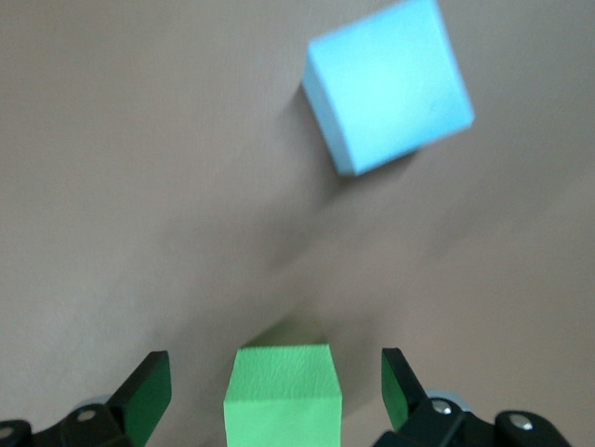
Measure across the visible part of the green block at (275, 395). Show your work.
Real span ~ 5.9 cm
Edges: (226, 395), (341, 395)
Span in the image = 341 - 226 = 115 px
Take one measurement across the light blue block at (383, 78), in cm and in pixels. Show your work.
Real span ~ 6.2 cm
Edges: (360, 21), (413, 150)
Span in the image = sqrt((413 - 360)**2 + (150 - 21)**2) = 139 px
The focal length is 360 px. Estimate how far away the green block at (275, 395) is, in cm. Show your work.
Depth = focal length * real span / span in the image = 360 * 5.9 / 115 = 18.5 cm
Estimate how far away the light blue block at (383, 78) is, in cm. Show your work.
Depth = focal length * real span / span in the image = 360 * 6.2 / 139 = 16.1 cm
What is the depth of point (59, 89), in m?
0.210
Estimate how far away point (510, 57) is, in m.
0.220
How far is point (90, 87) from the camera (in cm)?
21.1
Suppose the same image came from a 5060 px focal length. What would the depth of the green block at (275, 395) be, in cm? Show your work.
Depth = focal length * real span / span in the image = 5060 * 5.9 / 115 = 259.6 cm
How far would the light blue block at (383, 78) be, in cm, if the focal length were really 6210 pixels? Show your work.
Depth = focal length * real span / span in the image = 6210 * 6.2 / 139 = 277.0 cm
